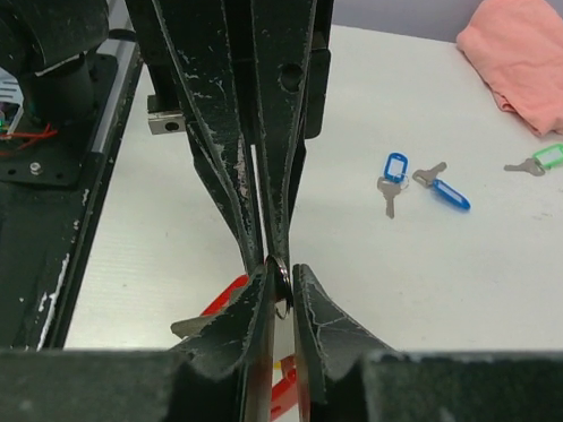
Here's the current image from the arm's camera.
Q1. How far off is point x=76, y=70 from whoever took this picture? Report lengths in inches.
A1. 15.8 in

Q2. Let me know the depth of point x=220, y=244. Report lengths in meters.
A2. 0.390 m

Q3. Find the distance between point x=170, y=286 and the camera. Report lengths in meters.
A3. 0.358 m

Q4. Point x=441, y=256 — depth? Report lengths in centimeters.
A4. 41.8 cm

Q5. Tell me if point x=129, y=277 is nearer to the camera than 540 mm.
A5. yes

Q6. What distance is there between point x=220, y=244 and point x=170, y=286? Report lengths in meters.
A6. 0.057 m

